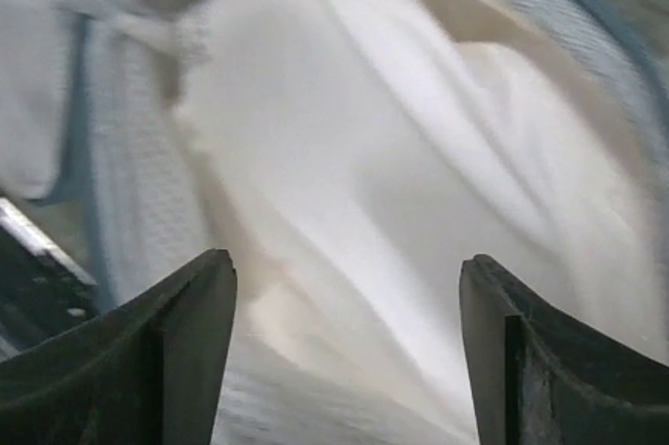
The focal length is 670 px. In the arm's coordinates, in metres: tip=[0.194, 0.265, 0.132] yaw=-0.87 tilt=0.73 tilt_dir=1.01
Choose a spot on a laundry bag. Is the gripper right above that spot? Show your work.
Laundry bag: pixel (318, 85)
Where the gripper would land: (376, 238)
Gap right in the picture ≈ -0.015 m
Gap up in the picture ≈ 0.039 m
Picture right, in the arm's axes = (cos(yaw), sin(yaw)) = (cos(-0.87), sin(-0.87)) = (0.645, -0.764)
Picture up, in the arm's axes = (-sin(yaw), cos(yaw)) = (0.764, 0.645)
Move = gap right · picture right + gap up · picture up = -0.015 · (0.645, -0.764) + 0.039 · (0.764, 0.645) = (0.020, 0.037) m
Target = tip + move = (0.194, 0.265) + (0.020, 0.037) = (0.214, 0.302) m
Distance to move = √(0.020² + 0.037²) = 0.042 m
Lined up (within 0.02 m)? 0.042 ≥ 0.02, so no
